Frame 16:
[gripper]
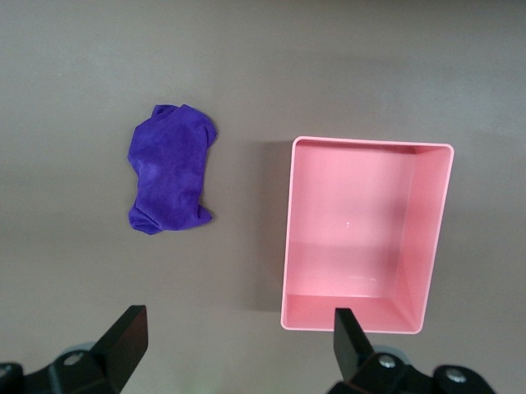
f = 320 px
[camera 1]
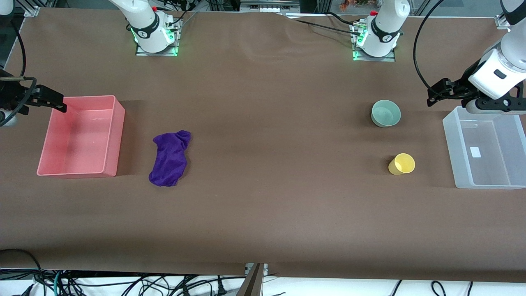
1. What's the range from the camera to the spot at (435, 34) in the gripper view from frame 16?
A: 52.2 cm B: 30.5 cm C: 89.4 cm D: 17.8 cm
A: 52.2 cm
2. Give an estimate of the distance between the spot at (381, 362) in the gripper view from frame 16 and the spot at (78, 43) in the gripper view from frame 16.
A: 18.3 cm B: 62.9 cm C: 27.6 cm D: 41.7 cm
B: 62.9 cm
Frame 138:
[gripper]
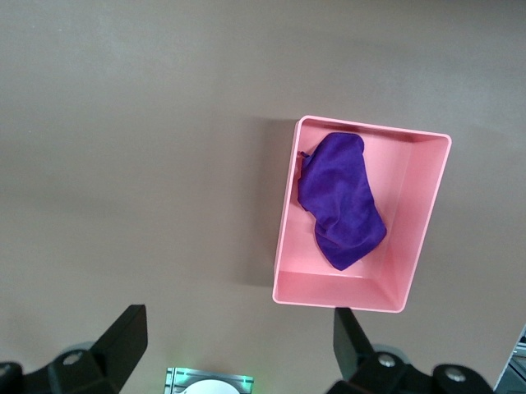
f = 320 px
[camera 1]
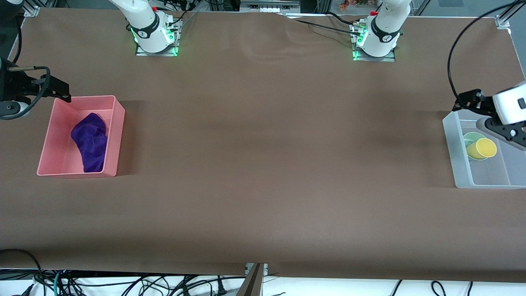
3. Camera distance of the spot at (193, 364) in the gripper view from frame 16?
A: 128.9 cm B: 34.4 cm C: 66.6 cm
C: 66.6 cm
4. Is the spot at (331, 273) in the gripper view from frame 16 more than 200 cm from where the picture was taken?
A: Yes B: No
B: No
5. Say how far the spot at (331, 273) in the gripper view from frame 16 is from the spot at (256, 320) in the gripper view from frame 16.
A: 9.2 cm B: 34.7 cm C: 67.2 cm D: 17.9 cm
D: 17.9 cm
